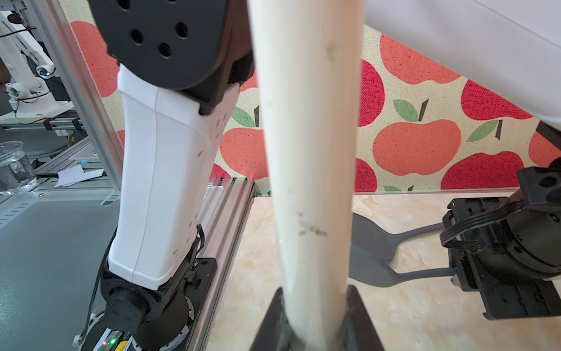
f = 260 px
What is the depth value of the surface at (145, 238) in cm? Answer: 22.8
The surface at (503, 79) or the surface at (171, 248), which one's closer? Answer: surface at (503, 79)
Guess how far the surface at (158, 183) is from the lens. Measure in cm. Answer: 19.5
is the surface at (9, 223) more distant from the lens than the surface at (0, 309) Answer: Yes.
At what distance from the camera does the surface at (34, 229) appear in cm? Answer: 58.4
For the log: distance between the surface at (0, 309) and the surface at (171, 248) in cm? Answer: 39.4
